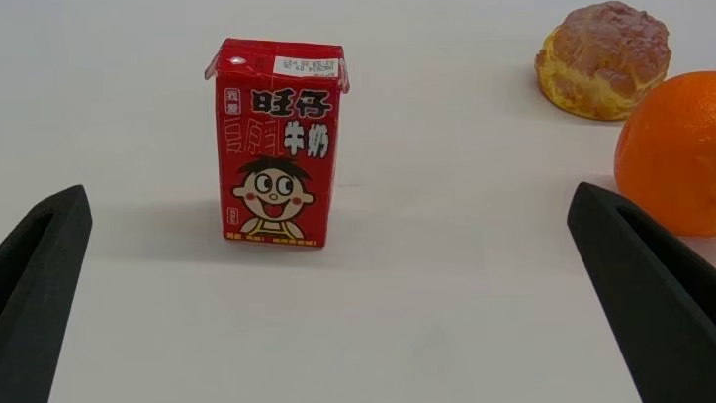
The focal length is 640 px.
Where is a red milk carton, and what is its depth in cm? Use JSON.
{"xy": [283, 82], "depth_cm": 24.3}
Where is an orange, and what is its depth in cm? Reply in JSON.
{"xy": [713, 151], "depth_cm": 26.9}
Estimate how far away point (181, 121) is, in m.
0.376
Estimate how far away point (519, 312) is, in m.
0.270
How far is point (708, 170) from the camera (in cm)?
27.3
